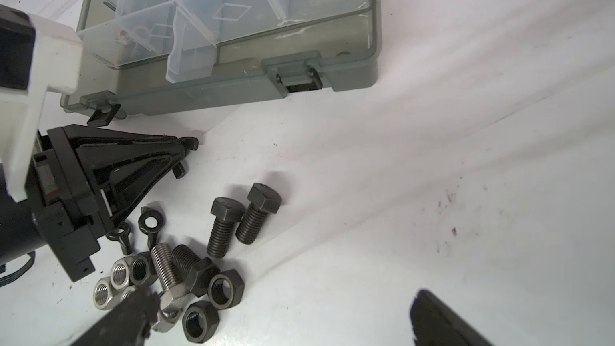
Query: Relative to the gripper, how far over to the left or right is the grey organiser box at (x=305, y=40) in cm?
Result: 2.5 centimeters to the right, more or less.
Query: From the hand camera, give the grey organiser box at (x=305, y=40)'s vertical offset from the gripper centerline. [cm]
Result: Estimate: 6.4 centimeters up.
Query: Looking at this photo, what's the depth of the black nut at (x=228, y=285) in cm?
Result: I'd say 20.6 centimeters.
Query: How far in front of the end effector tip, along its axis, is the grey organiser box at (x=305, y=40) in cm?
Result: Around 17.8 centimeters forward.
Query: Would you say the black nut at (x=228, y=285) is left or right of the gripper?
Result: Going by the photo, left.
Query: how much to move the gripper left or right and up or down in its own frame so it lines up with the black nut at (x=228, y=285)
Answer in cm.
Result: Shift 3.7 centimeters to the left and 9.1 centimeters down.
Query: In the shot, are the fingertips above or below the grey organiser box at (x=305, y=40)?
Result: In the shot, the fingertips are below the grey organiser box at (x=305, y=40).
